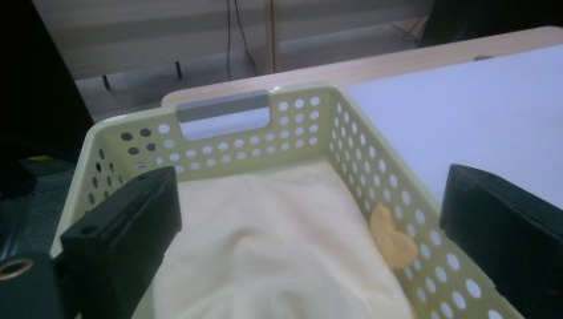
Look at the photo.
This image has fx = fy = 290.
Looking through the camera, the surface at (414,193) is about 0.18 m away.
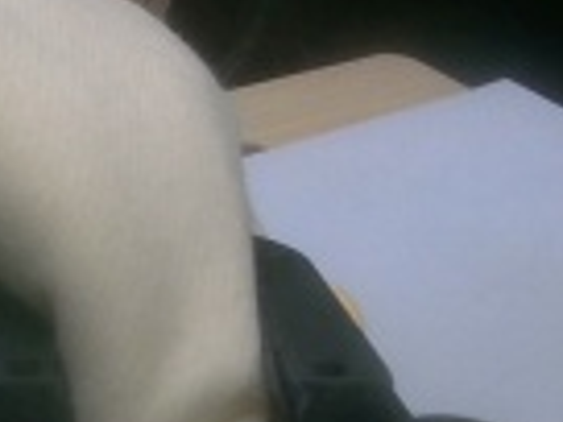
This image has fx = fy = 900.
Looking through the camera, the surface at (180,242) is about 0.09 m away.
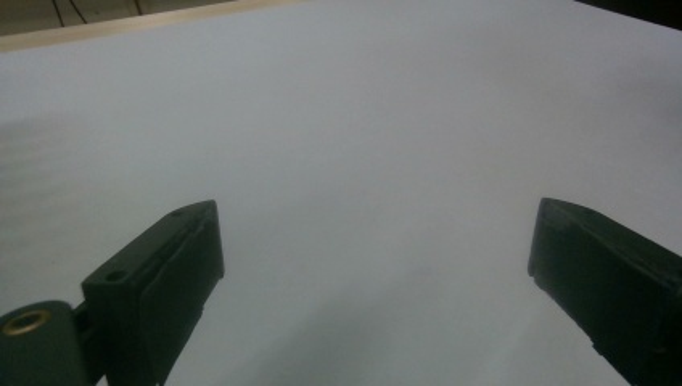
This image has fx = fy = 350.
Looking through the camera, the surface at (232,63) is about 0.29 m away.
